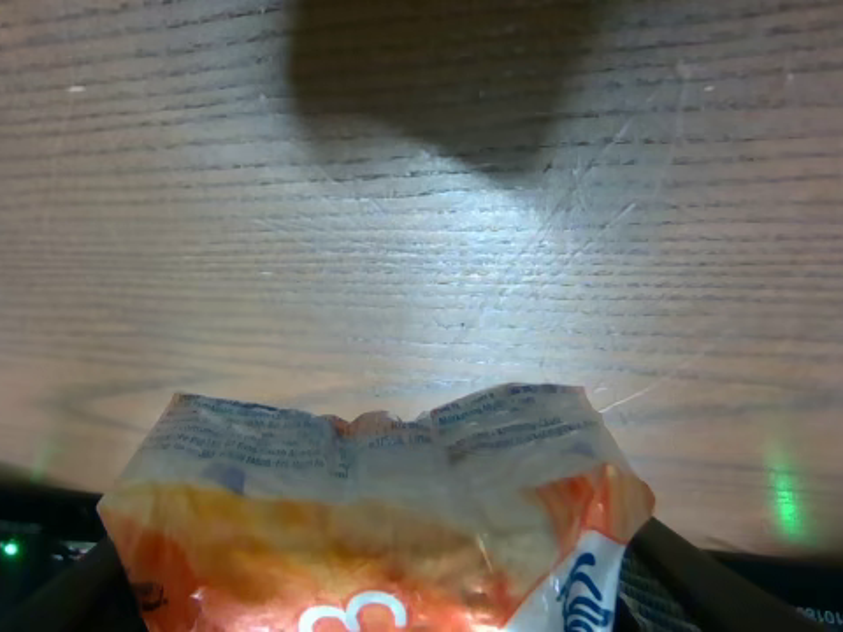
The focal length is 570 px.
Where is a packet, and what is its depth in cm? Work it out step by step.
Pixel: (299, 520)
Edge pixels: (99, 508), (650, 508)
Apparent span = 650 - 99 = 551 px
Physical span ≈ 6.7 cm
Depth = focal length * physical span / apparent span = 570 * 6.7 / 551 = 6.9 cm
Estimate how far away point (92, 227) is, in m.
0.14
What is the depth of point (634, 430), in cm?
19.1
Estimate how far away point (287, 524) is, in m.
0.06
